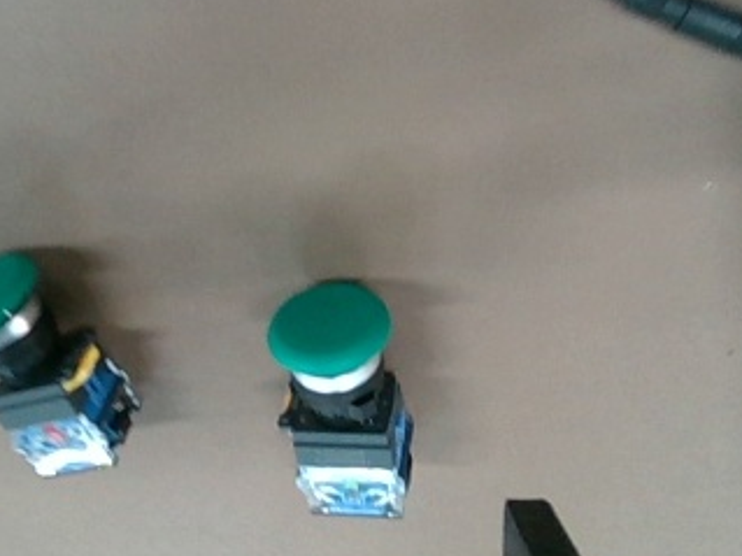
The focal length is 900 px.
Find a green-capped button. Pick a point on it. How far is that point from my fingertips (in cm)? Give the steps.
Where the fingertips would meet: at (243, 523), depth ≈ 16.4 cm
Green-capped button: at (326, 329), depth ≈ 27.4 cm
Forward = object depth - fingertip depth = 27.4 - 16.4 = 11.0 cm
Right of the fingertips ≈ 1.8 cm
Down from the fingertips ≈ -1.8 cm
Straight-line distance = √(forward² + right² + down²) = √(11.0² + 1.8² + (-1.8)²) = 11.3 cm
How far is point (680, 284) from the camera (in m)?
0.269
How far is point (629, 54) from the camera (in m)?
0.237
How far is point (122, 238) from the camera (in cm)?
30.1
